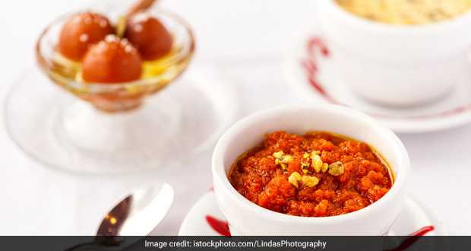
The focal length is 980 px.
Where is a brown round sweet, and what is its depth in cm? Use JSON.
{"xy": [112, 61], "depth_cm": 63.2}
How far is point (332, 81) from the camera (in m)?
0.722
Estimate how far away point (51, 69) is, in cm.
65.6
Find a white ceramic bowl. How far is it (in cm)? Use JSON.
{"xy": [300, 125], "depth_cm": 53.5}
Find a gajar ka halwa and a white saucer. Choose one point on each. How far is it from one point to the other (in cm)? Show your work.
Gajar ka halwa: at (311, 174), depth ≈ 50.1 cm
White saucer: at (399, 227), depth ≈ 54.2 cm
Offset across the image ≈ 6.1 cm
Depth offset = 54.2 - 50.1 = 4.1 cm
Straight-line distance = √(offset across the image² + depth offset²) = √(6.1² + 4.1²) = 7.3 cm
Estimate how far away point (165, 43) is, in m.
0.676
